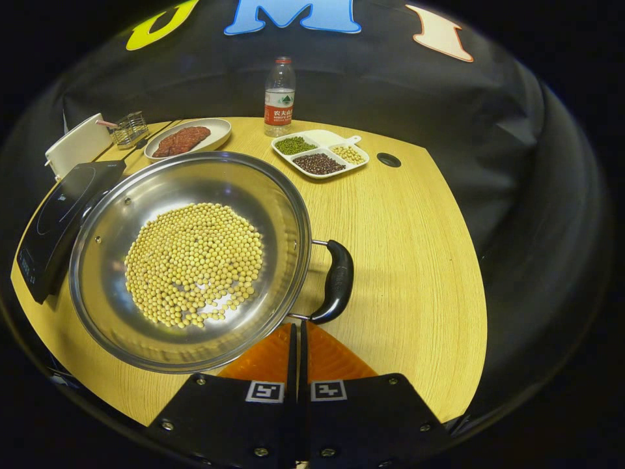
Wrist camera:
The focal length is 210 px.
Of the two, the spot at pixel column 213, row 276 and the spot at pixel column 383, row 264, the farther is the spot at pixel column 383, row 264.
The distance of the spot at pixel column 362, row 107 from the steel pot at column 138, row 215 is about 56.1cm.
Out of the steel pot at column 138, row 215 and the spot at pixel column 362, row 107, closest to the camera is the steel pot at column 138, row 215.
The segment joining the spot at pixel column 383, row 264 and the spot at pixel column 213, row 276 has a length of 19.7cm.
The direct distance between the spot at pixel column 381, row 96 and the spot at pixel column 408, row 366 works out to 61.5cm.
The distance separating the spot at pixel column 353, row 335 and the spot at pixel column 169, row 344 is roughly 17.9cm.
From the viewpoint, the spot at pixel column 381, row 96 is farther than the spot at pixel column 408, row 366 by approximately 24.0cm.
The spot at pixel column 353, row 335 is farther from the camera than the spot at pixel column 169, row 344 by 5.5cm.
